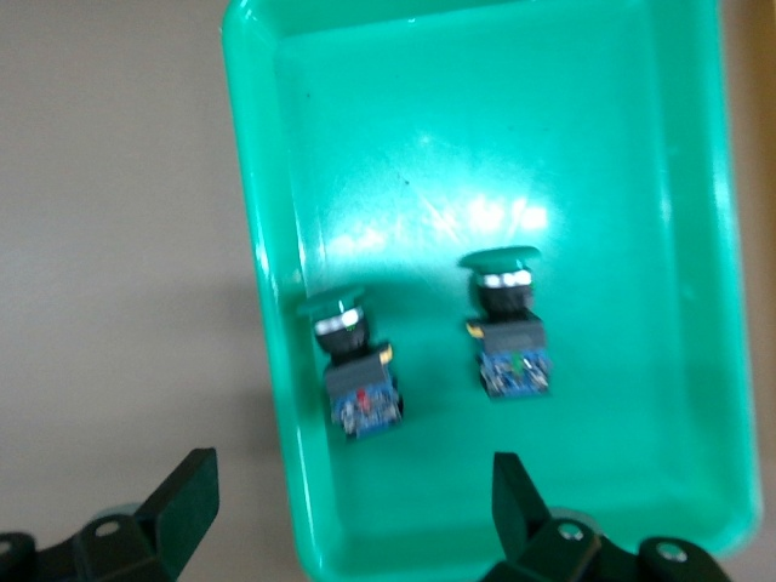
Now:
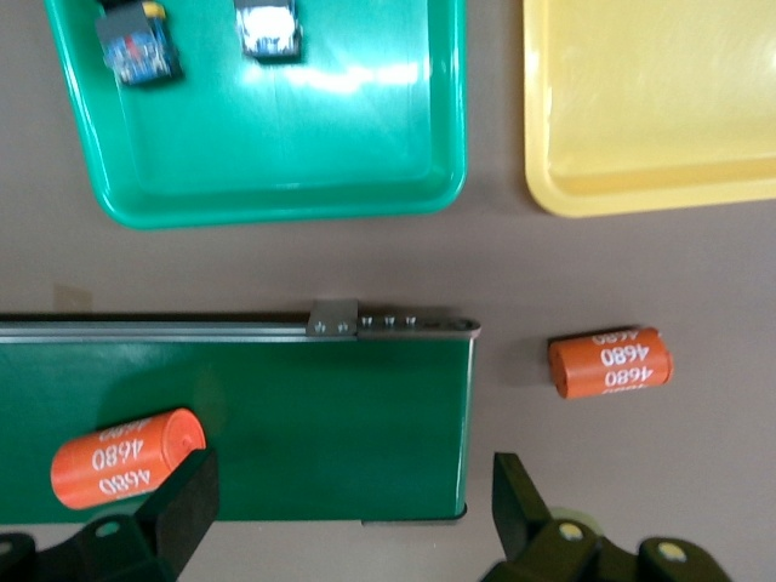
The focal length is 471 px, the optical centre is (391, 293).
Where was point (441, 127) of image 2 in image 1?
[715, 450]
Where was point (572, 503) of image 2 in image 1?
out of view
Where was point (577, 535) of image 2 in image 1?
on the gripper
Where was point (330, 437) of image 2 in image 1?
out of view
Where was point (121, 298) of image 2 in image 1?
out of view
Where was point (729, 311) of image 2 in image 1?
out of view
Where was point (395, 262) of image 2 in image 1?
out of view
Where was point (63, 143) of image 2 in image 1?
[257, 487]
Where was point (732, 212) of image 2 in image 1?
out of view
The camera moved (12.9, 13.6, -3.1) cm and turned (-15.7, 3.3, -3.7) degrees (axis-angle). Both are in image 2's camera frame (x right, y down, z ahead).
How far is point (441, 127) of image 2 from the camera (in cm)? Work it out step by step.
Same point in image 1: (715, 450)
Lens distortion: small
Corrected for the turn = (715, 450) rotated by (15.7, -3.3, 3.7) degrees = (655, 330)
Disparity in x = 655 − 441 = 214 px
Pixels from centre = 655 − 391 = 264 px
Depth = (focal length × move right − pixels from centre × move ahead) / disparity = (471 × 12.9 − 264 × (-3.1)) / 214 = (6075.9 − (-818.4)) / 214 = 6894.3 / 214 = 32.2 cm
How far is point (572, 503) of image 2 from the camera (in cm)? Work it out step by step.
Same point in image 1: out of view, so can't triangulate
Depth ≈ 43.5 cm
